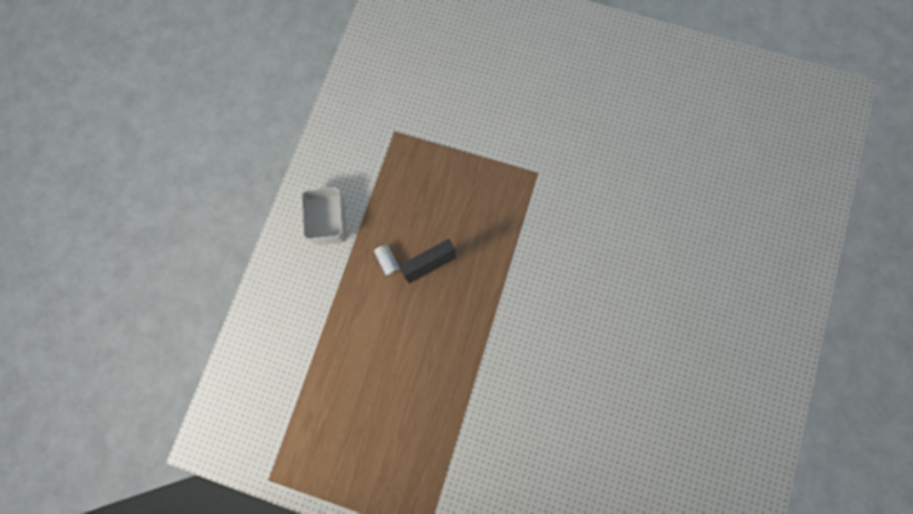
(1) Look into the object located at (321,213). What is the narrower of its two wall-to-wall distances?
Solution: 2.5 in
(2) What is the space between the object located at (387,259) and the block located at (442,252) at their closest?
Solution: 0.3 in
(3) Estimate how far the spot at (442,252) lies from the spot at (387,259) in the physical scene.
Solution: 4.5 in
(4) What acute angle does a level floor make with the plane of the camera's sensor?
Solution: 12 degrees
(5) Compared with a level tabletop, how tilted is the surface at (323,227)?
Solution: 0 degrees
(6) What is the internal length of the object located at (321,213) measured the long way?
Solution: 3.4 in
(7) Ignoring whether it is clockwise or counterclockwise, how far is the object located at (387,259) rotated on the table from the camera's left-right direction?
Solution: 63 degrees
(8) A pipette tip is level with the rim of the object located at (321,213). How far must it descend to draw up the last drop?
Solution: 1.7 in
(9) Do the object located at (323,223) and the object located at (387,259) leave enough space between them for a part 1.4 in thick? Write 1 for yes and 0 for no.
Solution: 1
